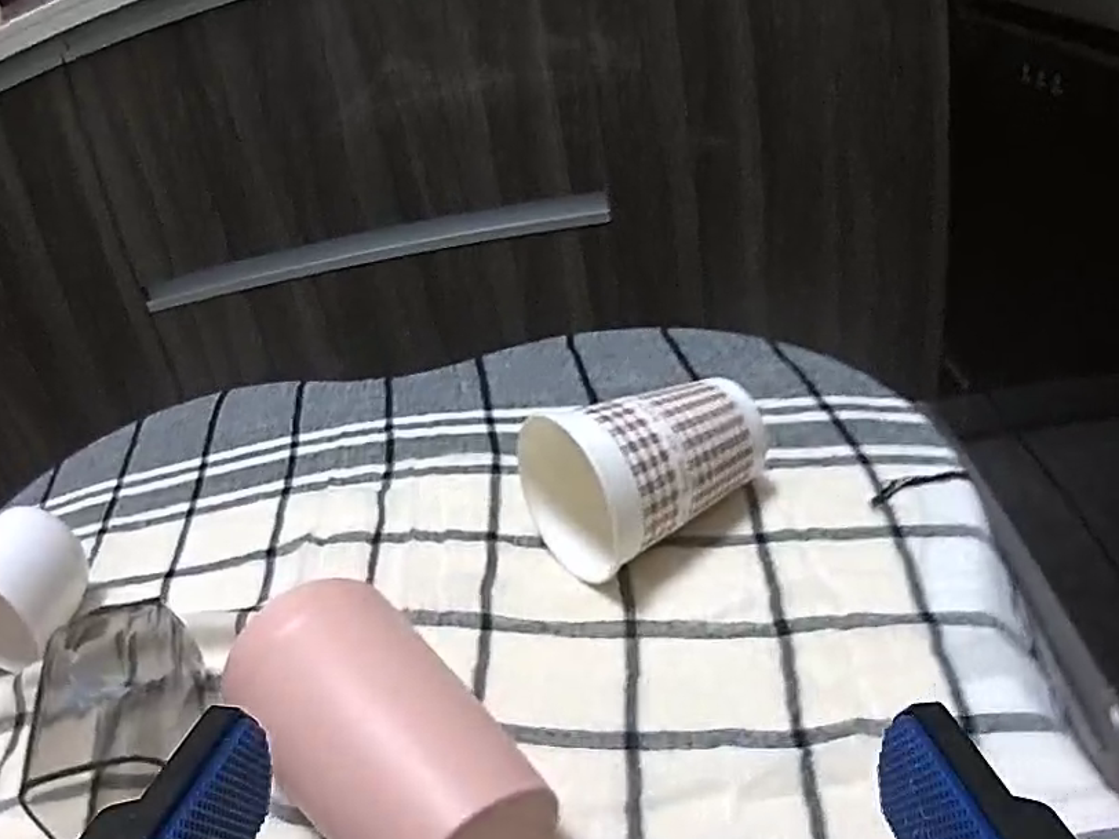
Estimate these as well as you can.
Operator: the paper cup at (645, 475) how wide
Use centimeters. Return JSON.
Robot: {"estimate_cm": 6.1}
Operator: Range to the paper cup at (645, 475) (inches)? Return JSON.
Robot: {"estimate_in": 13.0}
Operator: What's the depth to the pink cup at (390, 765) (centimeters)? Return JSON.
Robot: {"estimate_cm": 22.8}
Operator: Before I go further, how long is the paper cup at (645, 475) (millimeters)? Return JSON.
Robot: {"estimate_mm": 106}
